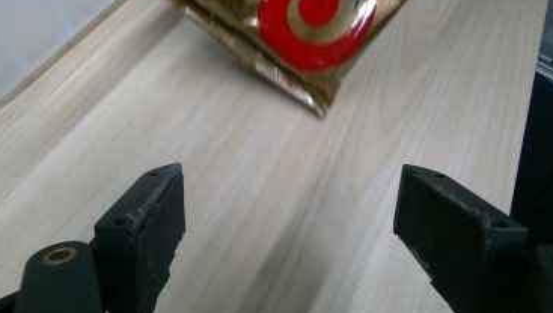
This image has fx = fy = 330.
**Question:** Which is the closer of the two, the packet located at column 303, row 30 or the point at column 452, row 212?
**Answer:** the point at column 452, row 212

